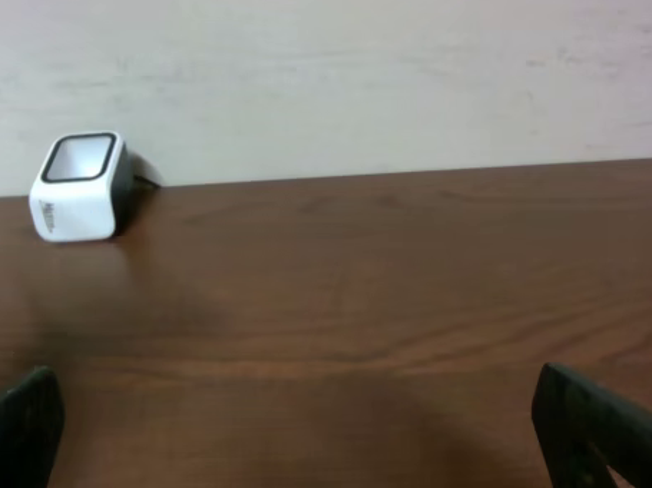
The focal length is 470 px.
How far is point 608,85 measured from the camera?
1.839 ft

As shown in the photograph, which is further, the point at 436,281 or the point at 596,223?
the point at 596,223

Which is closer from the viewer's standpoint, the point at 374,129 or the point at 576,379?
the point at 576,379

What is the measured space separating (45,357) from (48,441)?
30.0cm

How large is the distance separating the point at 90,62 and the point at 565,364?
0.550 m

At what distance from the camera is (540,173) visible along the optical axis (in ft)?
1.913

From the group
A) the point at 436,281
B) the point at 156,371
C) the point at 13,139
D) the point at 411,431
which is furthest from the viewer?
the point at 13,139

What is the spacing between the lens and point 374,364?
32.2cm

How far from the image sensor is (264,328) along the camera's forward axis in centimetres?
35.5

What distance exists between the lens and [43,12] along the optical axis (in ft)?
1.580

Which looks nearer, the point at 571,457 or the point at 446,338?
the point at 571,457

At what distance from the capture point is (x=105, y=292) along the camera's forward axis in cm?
40.1

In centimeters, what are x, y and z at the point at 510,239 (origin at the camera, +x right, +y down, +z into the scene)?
(17.4, -0.4, 45.4)

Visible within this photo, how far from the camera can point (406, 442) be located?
0.270 meters

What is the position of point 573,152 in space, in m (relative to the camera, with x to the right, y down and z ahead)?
(0.309, -0.115, 0.601)

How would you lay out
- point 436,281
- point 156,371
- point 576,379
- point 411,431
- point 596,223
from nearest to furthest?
point 576,379
point 411,431
point 156,371
point 436,281
point 596,223

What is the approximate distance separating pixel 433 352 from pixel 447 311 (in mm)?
49

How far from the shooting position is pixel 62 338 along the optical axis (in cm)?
35.1

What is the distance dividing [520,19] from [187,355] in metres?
0.490

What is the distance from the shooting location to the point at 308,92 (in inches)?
21.39

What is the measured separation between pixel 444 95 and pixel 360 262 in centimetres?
25.4

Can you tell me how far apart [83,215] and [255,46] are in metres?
0.262

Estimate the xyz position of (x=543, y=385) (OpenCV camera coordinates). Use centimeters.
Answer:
(4.3, 2.8, 9.6)
